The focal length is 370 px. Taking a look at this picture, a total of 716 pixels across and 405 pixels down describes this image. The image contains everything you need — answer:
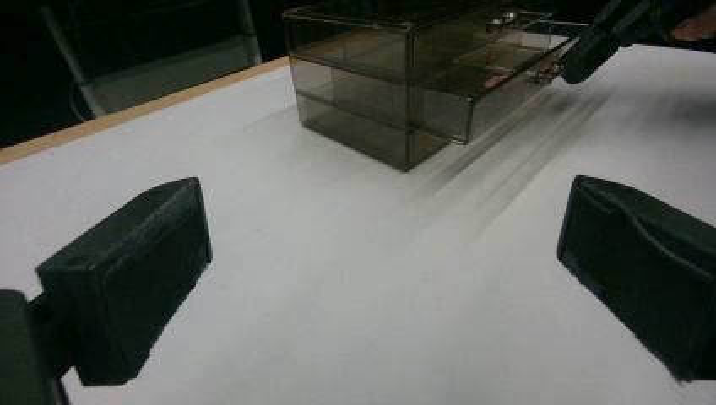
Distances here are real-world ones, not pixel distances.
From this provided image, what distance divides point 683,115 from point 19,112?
174.3cm

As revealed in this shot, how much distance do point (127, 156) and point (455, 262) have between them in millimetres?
312

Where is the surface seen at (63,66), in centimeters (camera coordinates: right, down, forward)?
(-103.5, -47.8, 127.5)

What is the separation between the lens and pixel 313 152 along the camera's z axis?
0.324m

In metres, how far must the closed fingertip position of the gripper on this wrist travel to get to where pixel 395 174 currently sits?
0.178

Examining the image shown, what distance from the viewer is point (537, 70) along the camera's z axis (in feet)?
0.926

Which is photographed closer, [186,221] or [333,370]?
[186,221]

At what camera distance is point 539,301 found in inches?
7.32

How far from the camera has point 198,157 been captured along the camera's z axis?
0.330 m

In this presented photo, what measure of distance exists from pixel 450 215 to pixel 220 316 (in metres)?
0.152

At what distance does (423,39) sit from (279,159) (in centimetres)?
15.3

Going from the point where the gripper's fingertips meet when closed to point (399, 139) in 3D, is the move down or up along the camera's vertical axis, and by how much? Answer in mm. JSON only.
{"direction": "up", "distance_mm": 49}

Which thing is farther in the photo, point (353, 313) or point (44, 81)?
point (44, 81)

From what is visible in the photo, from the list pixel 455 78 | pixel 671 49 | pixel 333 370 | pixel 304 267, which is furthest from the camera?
pixel 671 49

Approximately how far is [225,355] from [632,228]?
16.9 centimetres

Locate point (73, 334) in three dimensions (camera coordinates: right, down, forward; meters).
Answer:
(-0.044, 0.021, 0.057)

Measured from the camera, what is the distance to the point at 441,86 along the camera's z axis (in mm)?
270

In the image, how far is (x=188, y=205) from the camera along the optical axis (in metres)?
0.082

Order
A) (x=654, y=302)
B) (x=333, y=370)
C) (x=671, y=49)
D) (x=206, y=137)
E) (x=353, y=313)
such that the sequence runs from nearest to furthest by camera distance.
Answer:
(x=654, y=302) < (x=333, y=370) < (x=353, y=313) < (x=206, y=137) < (x=671, y=49)

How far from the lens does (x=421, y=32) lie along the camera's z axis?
0.232 m

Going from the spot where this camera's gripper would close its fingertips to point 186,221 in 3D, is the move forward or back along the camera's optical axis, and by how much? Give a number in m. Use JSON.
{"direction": "back", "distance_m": 0.031}

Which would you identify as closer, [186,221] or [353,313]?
[186,221]

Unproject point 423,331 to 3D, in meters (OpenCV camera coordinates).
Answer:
(0.031, 0.062, 0.177)

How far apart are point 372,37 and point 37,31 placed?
150.8cm

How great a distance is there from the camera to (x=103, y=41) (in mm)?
1309

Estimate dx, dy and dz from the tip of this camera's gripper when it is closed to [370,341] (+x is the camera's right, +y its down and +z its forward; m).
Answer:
(-0.004, 0.064, 0.062)

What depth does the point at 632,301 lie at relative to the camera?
7.0 centimetres
